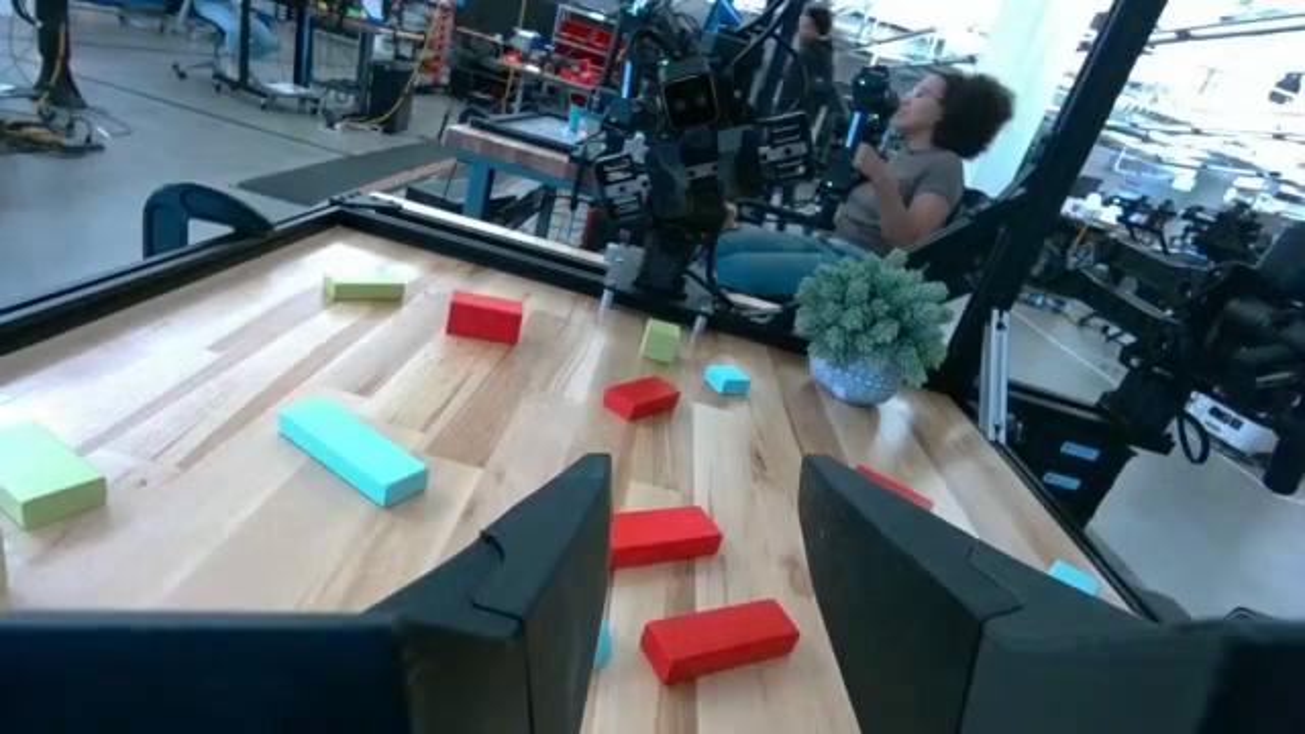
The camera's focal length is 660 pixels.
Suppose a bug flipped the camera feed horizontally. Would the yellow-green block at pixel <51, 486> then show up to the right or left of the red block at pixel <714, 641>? Right
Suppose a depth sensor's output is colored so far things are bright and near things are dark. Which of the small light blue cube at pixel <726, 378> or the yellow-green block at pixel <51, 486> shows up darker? The yellow-green block
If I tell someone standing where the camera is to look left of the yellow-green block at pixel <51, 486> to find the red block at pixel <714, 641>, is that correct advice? No
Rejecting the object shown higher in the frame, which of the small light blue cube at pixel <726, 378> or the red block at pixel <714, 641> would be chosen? The red block
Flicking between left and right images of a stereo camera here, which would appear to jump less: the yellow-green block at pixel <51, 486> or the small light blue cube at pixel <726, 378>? The small light blue cube
